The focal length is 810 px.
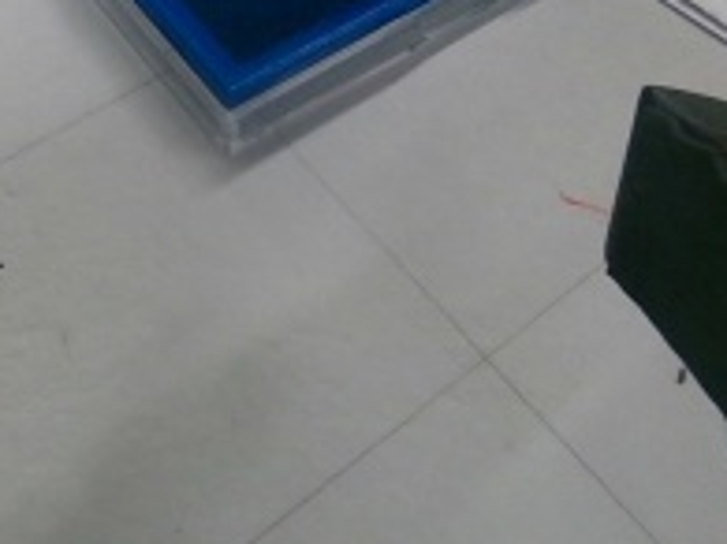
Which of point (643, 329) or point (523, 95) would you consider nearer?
point (643, 329)

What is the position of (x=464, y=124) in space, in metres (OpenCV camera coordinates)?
(0.021, -0.032, 0.180)

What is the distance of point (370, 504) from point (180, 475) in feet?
0.107

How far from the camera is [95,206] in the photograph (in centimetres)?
16.0

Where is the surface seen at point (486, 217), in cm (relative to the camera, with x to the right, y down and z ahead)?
(2.4, -1.1, 17.0)

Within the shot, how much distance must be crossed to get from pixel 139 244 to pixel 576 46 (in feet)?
0.365

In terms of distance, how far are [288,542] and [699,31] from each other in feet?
0.492

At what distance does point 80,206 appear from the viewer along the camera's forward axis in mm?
159

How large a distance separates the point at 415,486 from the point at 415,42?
98 millimetres

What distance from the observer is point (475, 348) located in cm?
15.7

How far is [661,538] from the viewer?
0.477 feet

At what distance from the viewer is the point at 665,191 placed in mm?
95

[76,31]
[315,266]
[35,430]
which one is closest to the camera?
[35,430]

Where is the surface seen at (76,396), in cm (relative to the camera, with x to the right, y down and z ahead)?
(-5.2, 2.3, 14.2)

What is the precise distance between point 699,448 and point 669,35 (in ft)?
0.323

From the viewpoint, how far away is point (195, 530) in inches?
5.30

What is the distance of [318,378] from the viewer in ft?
0.492

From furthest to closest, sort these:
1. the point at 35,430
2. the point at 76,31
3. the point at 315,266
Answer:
the point at 76,31 → the point at 315,266 → the point at 35,430

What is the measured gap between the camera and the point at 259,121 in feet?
0.544

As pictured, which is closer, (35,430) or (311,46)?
(35,430)

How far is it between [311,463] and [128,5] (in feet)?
0.345

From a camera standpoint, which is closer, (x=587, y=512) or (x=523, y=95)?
(x=587, y=512)

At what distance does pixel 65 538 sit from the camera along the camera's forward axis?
131 millimetres
